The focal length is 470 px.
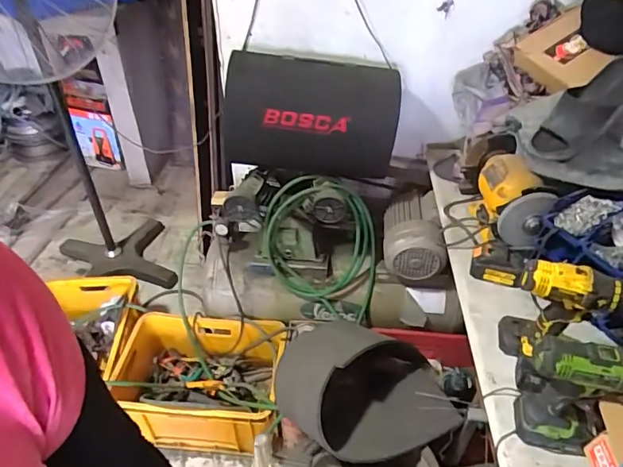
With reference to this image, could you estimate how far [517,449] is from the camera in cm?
81.3

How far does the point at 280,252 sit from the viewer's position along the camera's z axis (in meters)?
1.573

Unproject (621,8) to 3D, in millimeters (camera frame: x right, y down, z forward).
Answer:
(761, -553, 1145)

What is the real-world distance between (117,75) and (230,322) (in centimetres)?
151.1

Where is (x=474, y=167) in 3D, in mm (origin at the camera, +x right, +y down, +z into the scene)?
(463, -188, 1323)

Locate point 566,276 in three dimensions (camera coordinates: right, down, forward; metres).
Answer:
(0.399, 0.068, 0.730)

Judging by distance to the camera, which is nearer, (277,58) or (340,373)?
(277,58)

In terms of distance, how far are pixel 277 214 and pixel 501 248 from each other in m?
0.687

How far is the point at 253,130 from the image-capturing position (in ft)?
5.180

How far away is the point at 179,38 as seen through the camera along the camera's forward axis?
2.545 meters

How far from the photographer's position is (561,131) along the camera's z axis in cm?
106.4

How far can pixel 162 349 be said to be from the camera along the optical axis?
1.764m

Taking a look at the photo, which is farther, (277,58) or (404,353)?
(404,353)

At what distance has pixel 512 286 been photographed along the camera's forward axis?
1097 mm

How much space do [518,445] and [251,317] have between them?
1040 mm

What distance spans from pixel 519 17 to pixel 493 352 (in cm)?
107.9

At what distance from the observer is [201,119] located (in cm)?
181.9

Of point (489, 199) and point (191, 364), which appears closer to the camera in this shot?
point (489, 199)

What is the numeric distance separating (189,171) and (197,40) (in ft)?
4.230

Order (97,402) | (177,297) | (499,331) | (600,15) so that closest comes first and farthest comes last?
1. (97,402)
2. (499,331)
3. (600,15)
4. (177,297)

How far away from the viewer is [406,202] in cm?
159.1

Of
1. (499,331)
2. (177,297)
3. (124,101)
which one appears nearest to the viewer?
(499,331)

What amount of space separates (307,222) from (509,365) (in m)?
0.790
